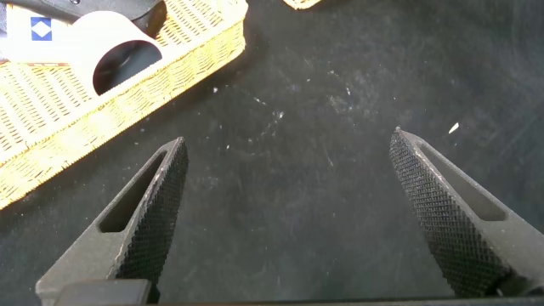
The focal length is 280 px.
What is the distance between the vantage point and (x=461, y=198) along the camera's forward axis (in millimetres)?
82

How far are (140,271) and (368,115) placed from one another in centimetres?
34.3

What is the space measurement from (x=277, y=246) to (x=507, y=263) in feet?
0.822

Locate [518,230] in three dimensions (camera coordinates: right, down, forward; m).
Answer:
(0.066, 0.021, 0.071)

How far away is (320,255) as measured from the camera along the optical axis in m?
0.299

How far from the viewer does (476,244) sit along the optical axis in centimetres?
7.2

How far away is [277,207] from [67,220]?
22.7 cm

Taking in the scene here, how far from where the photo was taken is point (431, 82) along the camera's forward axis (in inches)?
15.26

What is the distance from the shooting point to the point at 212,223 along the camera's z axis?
302mm

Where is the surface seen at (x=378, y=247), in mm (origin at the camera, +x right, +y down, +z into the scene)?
(125, 107, 306)

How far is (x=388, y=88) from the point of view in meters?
0.379

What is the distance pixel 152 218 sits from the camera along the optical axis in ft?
0.278

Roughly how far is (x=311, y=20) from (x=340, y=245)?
32.0 centimetres

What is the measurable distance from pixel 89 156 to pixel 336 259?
0.993 feet

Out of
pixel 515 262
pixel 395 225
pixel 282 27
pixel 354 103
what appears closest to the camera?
pixel 515 262

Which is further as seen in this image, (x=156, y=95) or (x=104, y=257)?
(x=156, y=95)

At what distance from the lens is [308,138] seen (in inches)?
13.56

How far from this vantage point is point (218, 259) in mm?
289

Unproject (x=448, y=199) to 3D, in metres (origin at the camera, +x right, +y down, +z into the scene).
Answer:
(0.055, 0.014, 0.083)

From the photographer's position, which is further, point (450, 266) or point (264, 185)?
point (264, 185)

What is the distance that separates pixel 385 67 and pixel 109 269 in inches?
16.36

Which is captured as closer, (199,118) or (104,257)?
(104,257)

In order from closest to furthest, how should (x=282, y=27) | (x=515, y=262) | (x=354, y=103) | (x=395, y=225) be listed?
(x=515, y=262)
(x=395, y=225)
(x=354, y=103)
(x=282, y=27)
